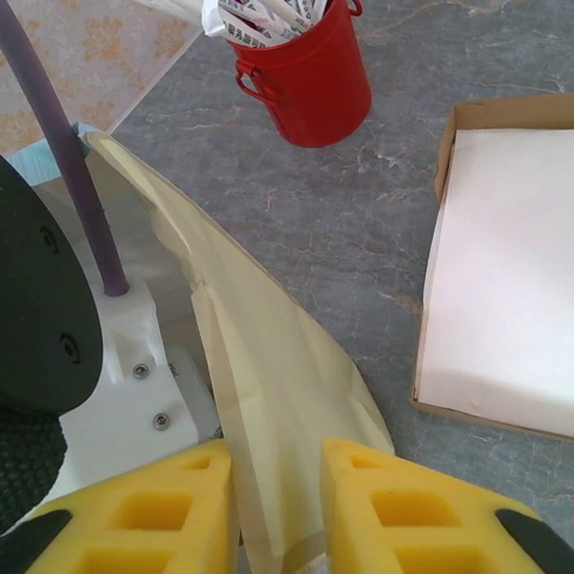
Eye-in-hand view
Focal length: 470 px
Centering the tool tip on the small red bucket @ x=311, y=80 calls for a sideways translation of 0.02 m to the right.
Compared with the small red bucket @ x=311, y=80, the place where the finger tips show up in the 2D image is lower.
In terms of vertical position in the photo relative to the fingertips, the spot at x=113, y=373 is further up.
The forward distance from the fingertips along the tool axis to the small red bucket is 0.31 m.
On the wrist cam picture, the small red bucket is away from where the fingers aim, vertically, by 0.06 m up.
